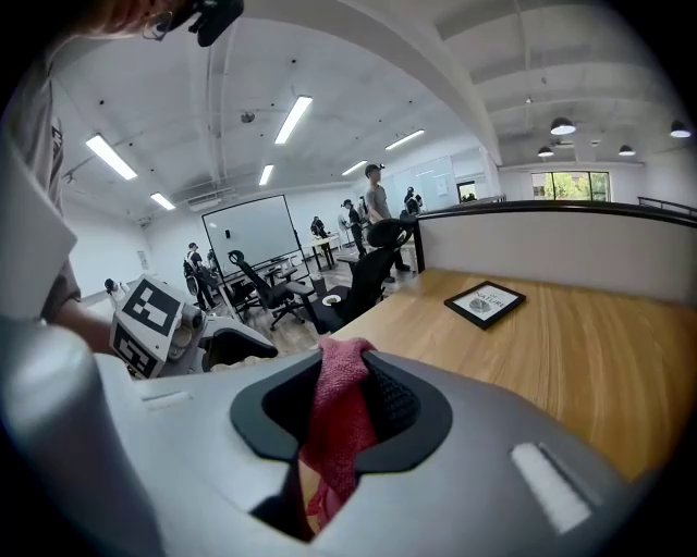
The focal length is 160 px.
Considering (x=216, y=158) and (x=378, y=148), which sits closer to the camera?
(x=216, y=158)

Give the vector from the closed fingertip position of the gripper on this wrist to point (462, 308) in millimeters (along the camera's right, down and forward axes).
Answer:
(323, 45, 289)

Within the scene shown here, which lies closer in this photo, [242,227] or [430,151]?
[242,227]

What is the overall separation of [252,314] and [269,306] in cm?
118.2

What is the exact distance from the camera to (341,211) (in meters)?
5.71

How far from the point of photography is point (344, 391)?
79 millimetres

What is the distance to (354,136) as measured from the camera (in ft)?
13.60

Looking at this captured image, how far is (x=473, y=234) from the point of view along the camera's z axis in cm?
52.7

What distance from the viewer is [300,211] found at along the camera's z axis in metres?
5.06

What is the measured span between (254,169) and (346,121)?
3069 millimetres

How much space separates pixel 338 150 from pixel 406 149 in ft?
7.41

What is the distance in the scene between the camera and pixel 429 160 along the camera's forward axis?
401.9 cm

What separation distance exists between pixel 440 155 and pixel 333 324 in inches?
209.73

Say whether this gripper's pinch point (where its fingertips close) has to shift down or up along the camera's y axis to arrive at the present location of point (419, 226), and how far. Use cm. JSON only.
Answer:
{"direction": "up", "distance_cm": 26.8}

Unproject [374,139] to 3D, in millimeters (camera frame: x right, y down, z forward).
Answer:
(825, -4183, 4289)

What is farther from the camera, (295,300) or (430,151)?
(430,151)

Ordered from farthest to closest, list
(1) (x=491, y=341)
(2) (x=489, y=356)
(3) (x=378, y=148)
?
1. (3) (x=378, y=148)
2. (1) (x=491, y=341)
3. (2) (x=489, y=356)

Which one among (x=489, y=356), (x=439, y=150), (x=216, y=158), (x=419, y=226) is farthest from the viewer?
(x=439, y=150)

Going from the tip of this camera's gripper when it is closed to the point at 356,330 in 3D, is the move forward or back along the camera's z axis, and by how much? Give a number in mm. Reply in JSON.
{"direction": "forward", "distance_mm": 355}

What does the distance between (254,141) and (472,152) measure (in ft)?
18.29

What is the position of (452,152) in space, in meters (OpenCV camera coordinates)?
(2.870, -3.303, 3.454)

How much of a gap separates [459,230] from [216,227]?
2.54 meters

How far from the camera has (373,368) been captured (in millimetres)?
83

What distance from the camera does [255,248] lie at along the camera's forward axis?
2.13 meters

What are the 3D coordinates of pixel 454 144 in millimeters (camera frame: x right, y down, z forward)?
(2899, -3506, 3302)

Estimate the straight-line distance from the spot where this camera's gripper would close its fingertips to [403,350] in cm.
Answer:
29.8

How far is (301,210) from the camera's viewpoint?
5.08m
